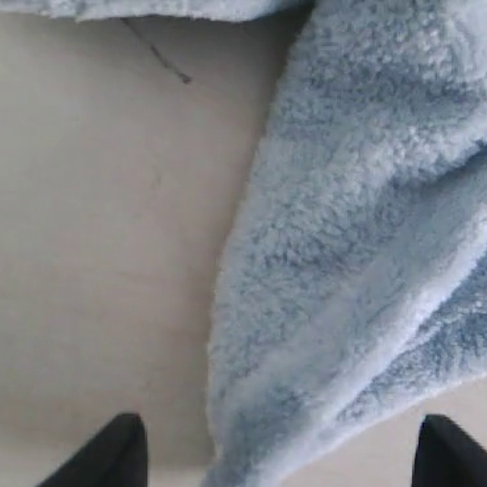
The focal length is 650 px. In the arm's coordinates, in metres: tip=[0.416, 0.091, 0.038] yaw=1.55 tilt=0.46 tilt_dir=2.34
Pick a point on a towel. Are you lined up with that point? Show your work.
Towel: at (420, 108)
Spot straight below the gripper: (226, 411)
Offset right in the picture ≈ 0.035 m
Offset up in the picture ≈ 0.071 m
Picture right, in the arm's axes = (cos(yaw), sin(yaw)) = (cos(1.55), sin(1.55)) = (0.021, 1.000)
Picture up, in the arm's axes = (-sin(yaw), cos(yaw)) = (-1.000, 0.021)
Move = offset right × picture right + offset up × picture up = 0.035 × (0.021, 1.000) + 0.071 × (-1.000, 0.021) = (-0.070, 0.036) m
Target = tip + move = (0.416, 0.091) + (-0.070, 0.036) = (0.346, 0.127) m
Length of the move = √((-0.070)² + 0.036²) = 0.079 m
Lined up (within 0.02 m)? 0.079 ≥ 0.02, so no
